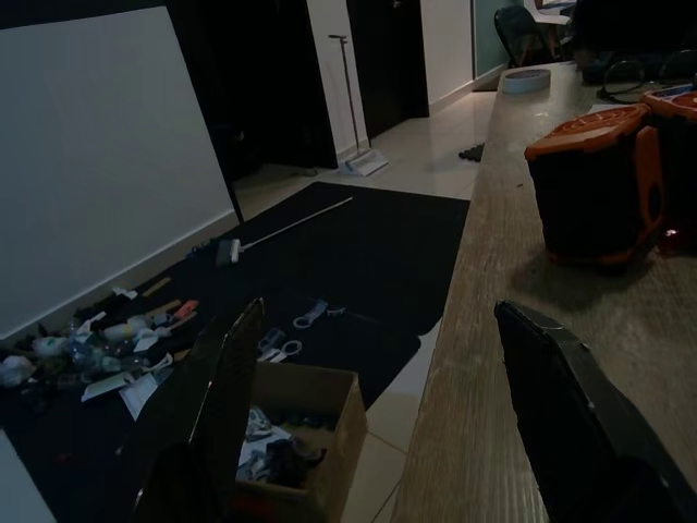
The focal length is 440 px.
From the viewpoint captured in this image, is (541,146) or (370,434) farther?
(370,434)

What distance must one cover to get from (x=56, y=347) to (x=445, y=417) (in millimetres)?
1418

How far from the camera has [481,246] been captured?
0.346 meters

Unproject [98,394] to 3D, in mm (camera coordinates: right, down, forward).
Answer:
(-665, 350, 1163)

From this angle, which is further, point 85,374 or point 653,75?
point 85,374

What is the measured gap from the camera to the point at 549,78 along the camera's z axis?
2.500 ft

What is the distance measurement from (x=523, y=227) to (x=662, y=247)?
0.317 feet

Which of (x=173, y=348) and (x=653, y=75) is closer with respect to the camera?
(x=653, y=75)

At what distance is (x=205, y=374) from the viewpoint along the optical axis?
76mm

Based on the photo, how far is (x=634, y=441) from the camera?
0.212 feet

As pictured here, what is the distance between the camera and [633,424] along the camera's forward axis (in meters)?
0.067

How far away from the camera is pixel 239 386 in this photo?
0.089m

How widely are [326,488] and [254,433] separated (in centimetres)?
25.8

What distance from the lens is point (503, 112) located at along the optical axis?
0.663 metres

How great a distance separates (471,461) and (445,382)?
0.161 ft

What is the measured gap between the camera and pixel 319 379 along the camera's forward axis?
1.015m

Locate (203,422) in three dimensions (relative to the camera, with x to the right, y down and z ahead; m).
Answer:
(-0.023, 0.025, 0.069)
